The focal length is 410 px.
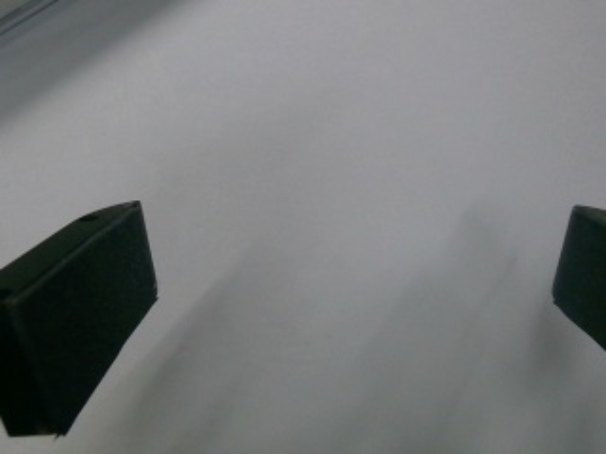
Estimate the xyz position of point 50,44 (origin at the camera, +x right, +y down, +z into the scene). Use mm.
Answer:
(-101, -73, 169)

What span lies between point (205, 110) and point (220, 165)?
25 mm

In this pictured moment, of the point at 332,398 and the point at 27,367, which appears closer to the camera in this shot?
the point at 27,367

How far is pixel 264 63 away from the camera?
157mm

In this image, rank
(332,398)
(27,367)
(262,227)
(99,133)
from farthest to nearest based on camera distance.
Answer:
(99,133) → (262,227) → (332,398) → (27,367)

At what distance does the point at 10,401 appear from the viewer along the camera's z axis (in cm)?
6.1

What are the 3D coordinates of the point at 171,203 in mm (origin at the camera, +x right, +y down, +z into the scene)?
(-42, -8, 134)

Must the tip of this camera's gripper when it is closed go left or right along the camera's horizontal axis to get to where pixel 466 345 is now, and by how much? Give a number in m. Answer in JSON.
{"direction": "right", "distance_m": 0.028}

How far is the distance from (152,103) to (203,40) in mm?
35

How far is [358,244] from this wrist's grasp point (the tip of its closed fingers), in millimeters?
13

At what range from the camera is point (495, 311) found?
111 mm

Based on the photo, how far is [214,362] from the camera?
4.38 inches

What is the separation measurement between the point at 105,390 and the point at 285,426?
0.049 m

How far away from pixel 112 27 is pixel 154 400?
0.146 m

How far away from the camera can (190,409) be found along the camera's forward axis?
0.349ft

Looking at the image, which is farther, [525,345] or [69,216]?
[69,216]

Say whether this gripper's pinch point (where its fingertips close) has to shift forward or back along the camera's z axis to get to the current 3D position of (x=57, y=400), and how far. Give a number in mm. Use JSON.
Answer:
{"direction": "back", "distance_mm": 47}

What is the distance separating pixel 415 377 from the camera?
4.16 inches

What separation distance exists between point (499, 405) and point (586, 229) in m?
0.053

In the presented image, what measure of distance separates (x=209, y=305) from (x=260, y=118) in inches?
2.67

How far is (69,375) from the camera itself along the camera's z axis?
0.067 m

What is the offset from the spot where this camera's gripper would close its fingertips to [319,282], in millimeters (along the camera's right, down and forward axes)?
(-11, 14, 8)

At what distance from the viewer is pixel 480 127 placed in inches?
5.45

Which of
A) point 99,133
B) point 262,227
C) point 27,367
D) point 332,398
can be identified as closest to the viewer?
point 27,367

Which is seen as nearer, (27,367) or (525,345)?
(27,367)

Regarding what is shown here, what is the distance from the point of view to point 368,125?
0.142 metres

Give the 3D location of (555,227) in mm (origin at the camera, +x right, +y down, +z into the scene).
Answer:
(77, 0, 121)
